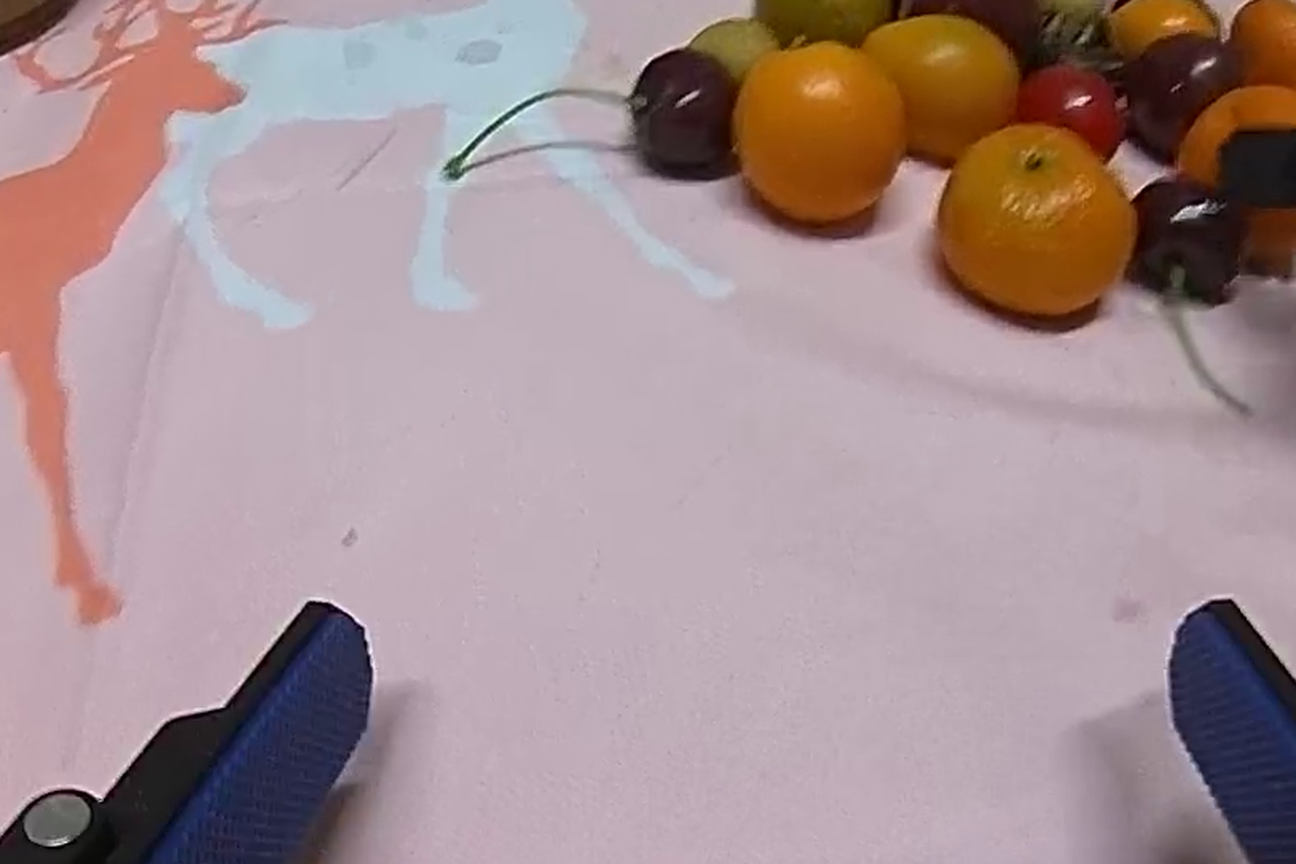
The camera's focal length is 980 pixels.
The orange at (x=1033, y=209) wider than 3 centimeters?

Yep.

Does the orange at (x=1033, y=209) have to shift right or left so it's in the horizontal middle of the photo?

left

